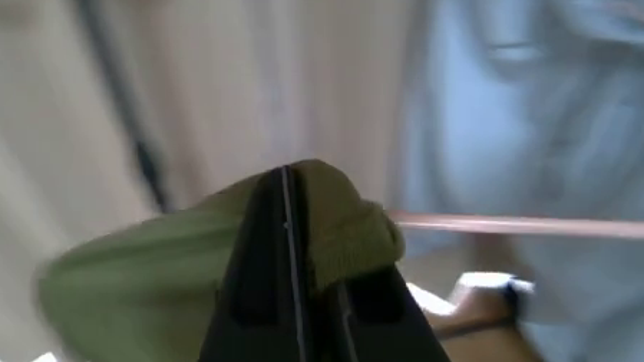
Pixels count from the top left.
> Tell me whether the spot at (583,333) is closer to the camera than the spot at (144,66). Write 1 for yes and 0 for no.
0
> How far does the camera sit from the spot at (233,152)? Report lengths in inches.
31.2
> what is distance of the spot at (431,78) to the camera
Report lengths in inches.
28.1
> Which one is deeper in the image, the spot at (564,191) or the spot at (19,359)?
spot at (19,359)
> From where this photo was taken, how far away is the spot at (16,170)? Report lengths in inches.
28.7
